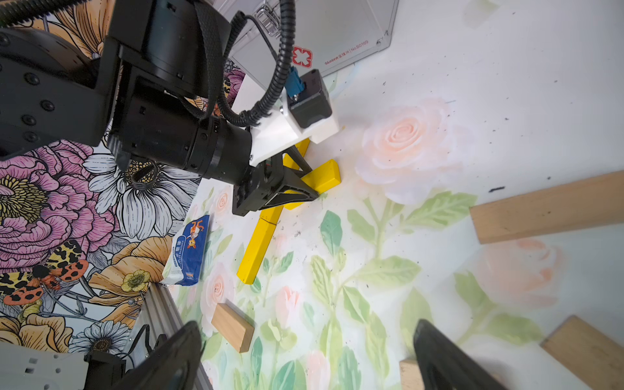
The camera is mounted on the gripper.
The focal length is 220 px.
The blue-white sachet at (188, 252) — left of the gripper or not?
yes
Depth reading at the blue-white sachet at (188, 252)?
45.5 centimeters
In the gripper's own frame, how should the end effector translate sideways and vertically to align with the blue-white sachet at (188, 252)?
24.9 centimeters left and 20.0 centimeters down
